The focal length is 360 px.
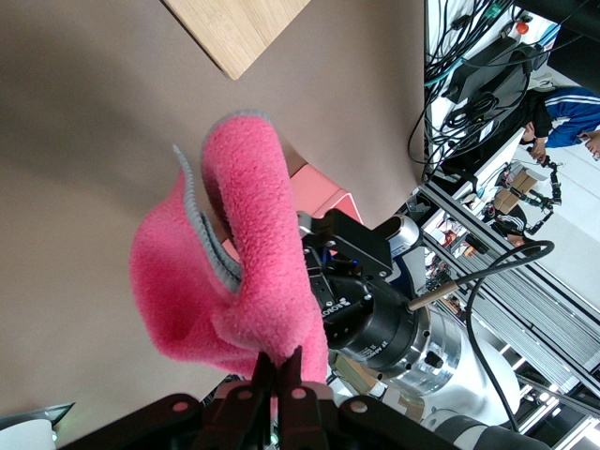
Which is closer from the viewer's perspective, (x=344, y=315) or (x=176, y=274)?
(x=176, y=274)

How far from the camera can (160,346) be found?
162 millimetres

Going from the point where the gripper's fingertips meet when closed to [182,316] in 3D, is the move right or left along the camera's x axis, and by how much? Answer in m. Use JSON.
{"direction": "left", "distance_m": 0.044}

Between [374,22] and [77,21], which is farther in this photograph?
[374,22]

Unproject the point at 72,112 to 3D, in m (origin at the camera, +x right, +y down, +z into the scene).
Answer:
(-0.213, -0.108, 0.333)

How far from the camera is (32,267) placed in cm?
41.8

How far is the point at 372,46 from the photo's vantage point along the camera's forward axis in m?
0.56

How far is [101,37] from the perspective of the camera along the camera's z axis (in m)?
0.31

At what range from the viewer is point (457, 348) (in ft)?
1.06

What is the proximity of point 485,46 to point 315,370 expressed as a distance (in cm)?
93.2

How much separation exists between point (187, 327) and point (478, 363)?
29.3 cm

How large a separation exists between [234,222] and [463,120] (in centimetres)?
103.5

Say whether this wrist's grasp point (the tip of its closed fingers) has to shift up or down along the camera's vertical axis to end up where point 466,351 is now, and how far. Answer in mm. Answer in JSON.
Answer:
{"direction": "down", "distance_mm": 50}

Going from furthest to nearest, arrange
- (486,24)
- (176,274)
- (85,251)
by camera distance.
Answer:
(486,24) > (85,251) > (176,274)

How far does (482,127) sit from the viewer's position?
1066 mm

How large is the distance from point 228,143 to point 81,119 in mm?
274

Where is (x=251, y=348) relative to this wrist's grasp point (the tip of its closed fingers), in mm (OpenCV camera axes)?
(-9, -17, -26)

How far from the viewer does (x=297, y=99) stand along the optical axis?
20.88 inches

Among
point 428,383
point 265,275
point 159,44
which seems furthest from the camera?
point 159,44

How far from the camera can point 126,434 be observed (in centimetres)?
9.6

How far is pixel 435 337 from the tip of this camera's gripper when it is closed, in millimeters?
197

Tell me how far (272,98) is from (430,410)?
0.41 meters

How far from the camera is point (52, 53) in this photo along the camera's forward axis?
0.29m

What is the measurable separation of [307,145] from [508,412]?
0.46m

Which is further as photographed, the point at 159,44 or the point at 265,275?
the point at 159,44

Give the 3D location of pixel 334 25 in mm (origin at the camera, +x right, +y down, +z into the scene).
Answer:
(41, -270, 479)

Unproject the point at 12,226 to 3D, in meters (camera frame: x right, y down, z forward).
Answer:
(-0.298, -0.003, 0.369)
